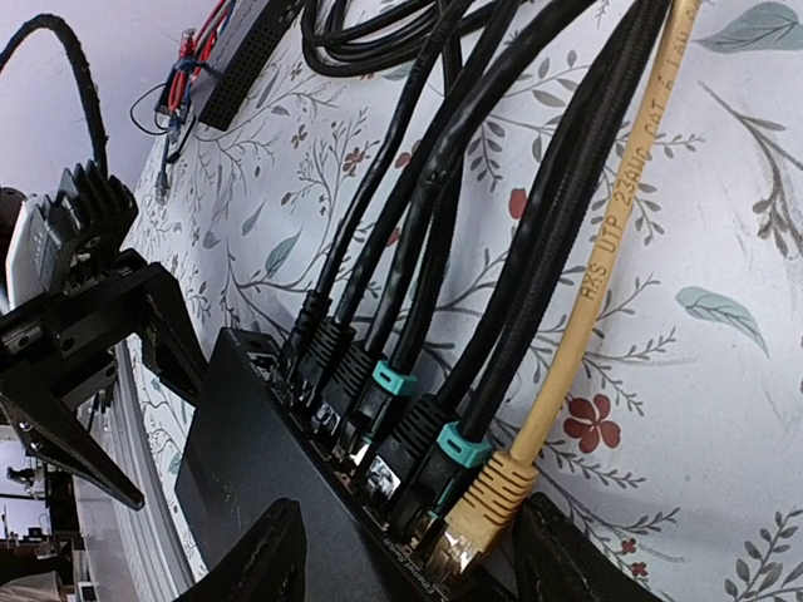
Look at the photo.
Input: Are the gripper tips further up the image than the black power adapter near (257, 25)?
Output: No.
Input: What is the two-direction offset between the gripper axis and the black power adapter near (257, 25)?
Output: Move 10.7 centimeters left and 15.9 centimeters up.
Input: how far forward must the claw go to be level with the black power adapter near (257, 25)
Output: About 25.6 centimeters, forward only.
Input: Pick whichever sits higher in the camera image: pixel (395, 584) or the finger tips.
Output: The finger tips are higher in the camera image.
